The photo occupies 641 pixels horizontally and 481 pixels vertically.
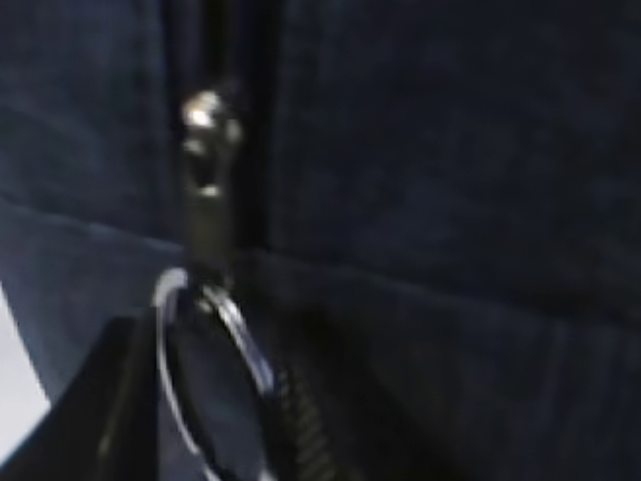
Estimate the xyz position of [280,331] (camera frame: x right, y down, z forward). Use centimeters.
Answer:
(-0.5, 1.1, 11.3)

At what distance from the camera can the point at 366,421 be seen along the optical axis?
92 millimetres

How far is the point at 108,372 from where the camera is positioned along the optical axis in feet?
0.326

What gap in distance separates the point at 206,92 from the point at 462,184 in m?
0.027

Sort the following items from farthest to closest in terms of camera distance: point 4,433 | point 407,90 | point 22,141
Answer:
point 4,433 > point 22,141 > point 407,90

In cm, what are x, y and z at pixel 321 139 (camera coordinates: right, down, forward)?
(0.0, -1.0, 9.3)

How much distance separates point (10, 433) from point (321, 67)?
149 millimetres

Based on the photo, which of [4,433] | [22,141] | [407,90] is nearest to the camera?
[407,90]

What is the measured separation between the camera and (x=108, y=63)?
9.9 centimetres

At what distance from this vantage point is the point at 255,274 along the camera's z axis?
0.113 m

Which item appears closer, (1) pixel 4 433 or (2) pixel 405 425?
(2) pixel 405 425

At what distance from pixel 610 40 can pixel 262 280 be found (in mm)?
51

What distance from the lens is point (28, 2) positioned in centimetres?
9.8

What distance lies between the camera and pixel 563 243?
3.83 inches

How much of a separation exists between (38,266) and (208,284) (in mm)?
31

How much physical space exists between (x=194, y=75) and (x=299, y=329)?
1.29 inches

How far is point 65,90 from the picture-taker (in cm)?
10.3

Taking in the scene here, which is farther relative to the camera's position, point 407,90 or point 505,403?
point 505,403

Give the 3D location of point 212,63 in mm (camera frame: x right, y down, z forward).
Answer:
(-11, -18, 94)

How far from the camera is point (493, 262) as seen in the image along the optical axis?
0.333 ft

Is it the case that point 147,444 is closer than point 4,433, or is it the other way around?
point 147,444

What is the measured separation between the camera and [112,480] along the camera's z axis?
84 mm

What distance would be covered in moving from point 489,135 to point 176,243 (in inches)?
1.72
